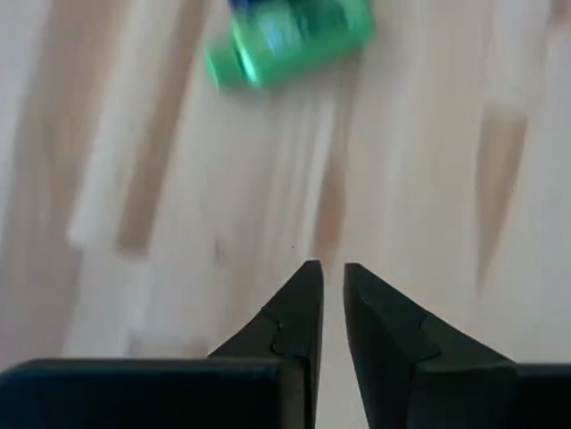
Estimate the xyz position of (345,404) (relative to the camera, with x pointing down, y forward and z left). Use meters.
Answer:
(0.106, 0.212, -0.034)

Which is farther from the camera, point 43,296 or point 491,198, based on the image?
point 491,198

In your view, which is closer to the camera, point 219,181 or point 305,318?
point 305,318

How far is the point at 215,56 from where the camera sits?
0.21 meters

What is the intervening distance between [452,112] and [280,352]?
0.769 ft

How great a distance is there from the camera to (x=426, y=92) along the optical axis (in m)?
0.25

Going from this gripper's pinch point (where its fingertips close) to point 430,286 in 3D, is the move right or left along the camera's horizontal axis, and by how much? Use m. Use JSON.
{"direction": "right", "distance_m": 0.074}

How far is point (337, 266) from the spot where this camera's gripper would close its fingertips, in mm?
116

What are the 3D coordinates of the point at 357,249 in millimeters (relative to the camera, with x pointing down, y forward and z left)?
(21, 226, -43)

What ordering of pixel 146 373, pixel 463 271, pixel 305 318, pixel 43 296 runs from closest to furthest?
pixel 146 373, pixel 305 318, pixel 43 296, pixel 463 271

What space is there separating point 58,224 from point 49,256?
1.7 centimetres

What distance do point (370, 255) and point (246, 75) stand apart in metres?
0.12

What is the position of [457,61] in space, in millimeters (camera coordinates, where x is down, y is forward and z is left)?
(-102, 254, -115)

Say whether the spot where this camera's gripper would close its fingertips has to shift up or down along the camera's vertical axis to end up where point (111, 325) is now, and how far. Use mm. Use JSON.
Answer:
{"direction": "down", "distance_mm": 38}

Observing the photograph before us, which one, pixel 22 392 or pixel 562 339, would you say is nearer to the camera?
pixel 22 392

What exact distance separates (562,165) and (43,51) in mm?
330

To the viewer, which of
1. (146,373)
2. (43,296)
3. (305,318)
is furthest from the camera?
(43,296)

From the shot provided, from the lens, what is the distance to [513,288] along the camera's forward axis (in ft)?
0.77

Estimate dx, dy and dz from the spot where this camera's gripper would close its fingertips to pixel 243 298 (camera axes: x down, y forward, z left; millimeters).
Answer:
(26, 105, 36)

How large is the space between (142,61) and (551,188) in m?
0.27

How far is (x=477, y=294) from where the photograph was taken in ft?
0.76

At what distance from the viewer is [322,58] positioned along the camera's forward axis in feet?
0.74

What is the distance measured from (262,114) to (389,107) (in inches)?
3.18

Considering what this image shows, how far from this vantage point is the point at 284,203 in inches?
8.86

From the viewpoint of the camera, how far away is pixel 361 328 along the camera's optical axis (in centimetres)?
8.4

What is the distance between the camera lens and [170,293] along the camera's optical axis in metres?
0.21

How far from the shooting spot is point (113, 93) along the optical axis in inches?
8.75
